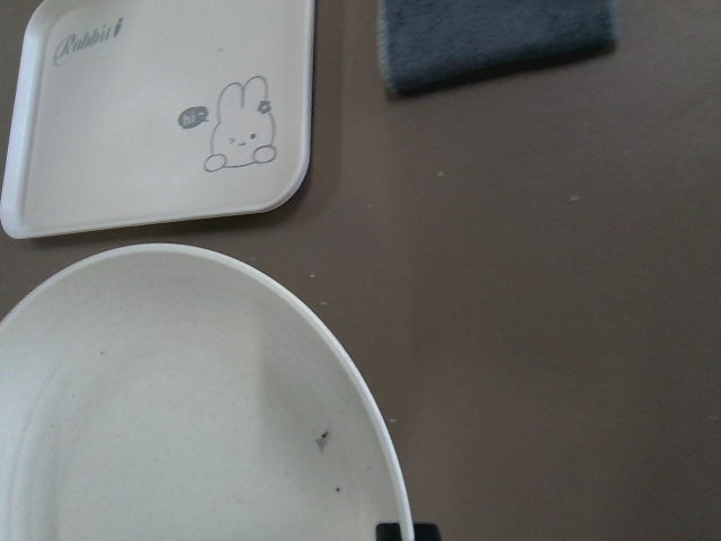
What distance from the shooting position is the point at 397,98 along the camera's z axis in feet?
1.00

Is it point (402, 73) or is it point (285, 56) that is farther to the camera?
point (285, 56)

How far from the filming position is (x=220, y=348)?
0.18m

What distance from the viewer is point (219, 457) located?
0.18 m

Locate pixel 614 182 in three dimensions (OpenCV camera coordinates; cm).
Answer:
(11.9, -4.1, 24.6)

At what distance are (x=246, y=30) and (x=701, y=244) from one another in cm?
31.1

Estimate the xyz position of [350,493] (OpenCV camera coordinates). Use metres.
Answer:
(-0.004, 0.072, 0.168)

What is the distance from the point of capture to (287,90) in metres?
0.34

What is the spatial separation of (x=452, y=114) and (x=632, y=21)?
96 millimetres

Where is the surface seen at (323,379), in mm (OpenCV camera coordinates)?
(-13, 37, 173)

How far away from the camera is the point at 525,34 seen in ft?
0.87

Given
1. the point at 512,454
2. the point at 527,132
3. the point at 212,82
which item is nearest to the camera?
the point at 512,454

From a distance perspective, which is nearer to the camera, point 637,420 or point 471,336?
point 637,420

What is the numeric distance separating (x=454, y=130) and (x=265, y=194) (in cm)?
12.6

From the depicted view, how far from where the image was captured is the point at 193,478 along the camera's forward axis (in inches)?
7.26

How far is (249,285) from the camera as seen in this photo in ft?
0.59

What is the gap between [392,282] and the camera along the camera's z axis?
28.8 cm

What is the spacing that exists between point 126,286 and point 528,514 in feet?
0.66

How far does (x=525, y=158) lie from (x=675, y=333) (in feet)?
0.35

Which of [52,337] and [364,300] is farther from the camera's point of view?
[364,300]

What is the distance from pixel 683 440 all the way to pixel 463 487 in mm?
99

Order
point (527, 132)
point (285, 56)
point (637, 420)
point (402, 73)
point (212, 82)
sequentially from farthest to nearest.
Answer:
point (212, 82), point (285, 56), point (402, 73), point (527, 132), point (637, 420)

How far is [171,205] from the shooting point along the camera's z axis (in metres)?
0.37
